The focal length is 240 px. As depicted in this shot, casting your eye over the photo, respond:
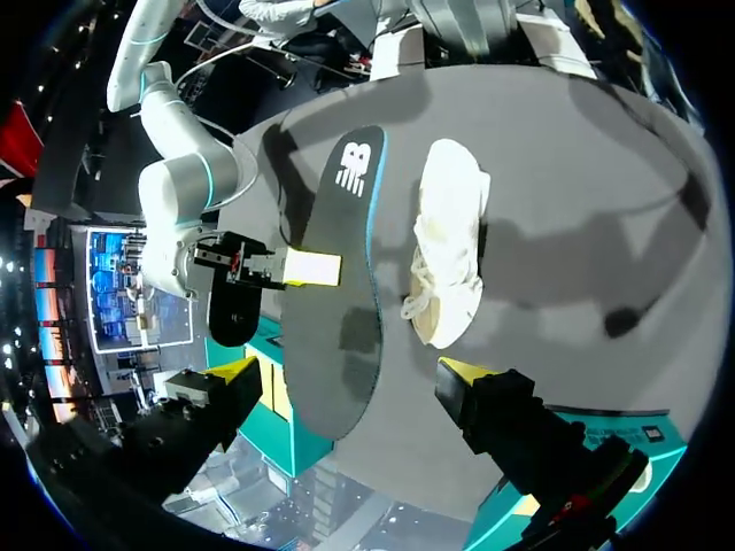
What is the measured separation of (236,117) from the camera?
1845 mm

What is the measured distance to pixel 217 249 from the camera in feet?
0.587

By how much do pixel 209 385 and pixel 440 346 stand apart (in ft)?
1.016

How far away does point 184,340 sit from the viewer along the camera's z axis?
3226mm

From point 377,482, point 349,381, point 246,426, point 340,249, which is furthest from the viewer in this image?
point 246,426

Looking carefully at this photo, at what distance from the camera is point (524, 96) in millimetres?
267

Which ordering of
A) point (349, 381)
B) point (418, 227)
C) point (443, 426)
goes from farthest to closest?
point (443, 426) > point (418, 227) > point (349, 381)

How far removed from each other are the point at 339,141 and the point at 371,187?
0.250ft

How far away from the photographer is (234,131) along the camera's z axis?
1.891m

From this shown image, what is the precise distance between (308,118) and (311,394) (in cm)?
63.2

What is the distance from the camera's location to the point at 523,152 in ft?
0.943

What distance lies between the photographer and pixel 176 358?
347.8cm

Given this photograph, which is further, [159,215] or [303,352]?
[159,215]

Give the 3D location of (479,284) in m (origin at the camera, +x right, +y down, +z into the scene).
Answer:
(0.175, 0.014, 0.325)

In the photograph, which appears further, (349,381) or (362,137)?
(362,137)

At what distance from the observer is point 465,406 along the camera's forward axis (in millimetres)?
73

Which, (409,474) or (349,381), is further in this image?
(409,474)

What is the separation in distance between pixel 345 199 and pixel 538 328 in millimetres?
327

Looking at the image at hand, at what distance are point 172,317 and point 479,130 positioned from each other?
4871 millimetres

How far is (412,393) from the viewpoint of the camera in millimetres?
394

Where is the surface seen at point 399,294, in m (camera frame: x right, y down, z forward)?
(0.068, 0.034, 0.412)

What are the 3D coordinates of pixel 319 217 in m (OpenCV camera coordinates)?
(-0.032, -0.047, 0.193)

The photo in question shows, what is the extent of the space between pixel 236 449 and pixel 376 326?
4.545m
